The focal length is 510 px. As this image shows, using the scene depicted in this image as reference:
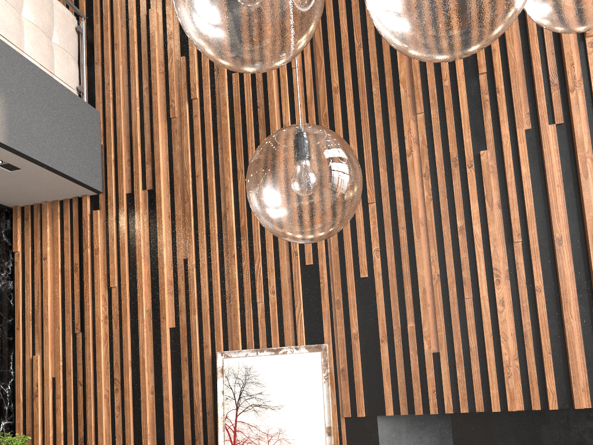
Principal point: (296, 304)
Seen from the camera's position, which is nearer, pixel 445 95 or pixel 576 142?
pixel 576 142

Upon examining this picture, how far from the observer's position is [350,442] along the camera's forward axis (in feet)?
10.1

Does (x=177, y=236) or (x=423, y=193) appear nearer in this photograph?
(x=423, y=193)

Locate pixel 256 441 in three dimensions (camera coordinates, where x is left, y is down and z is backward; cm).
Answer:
(24, 84, -311)

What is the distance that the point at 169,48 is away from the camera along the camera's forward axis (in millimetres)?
3578

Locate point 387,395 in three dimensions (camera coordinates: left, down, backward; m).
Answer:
(-0.54, 0.54, -3.01)

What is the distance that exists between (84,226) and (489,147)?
275cm

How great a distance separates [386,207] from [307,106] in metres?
0.87

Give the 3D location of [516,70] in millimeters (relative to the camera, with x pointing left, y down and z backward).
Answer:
(-1292, -1375, -2980)

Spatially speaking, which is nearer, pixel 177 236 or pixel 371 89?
pixel 371 89

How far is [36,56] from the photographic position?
3.20 metres

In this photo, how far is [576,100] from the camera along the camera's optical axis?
2872 millimetres

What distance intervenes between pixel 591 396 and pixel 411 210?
1442 millimetres

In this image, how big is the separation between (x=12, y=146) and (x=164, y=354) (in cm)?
151

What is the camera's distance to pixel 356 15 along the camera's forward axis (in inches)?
128

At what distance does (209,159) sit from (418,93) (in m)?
1.41

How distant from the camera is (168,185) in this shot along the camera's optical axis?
350 cm

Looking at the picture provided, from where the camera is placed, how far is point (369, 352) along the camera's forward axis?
10.1 ft

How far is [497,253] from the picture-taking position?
2918 millimetres

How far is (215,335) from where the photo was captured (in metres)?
3.30

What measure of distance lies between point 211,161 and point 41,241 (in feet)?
4.69
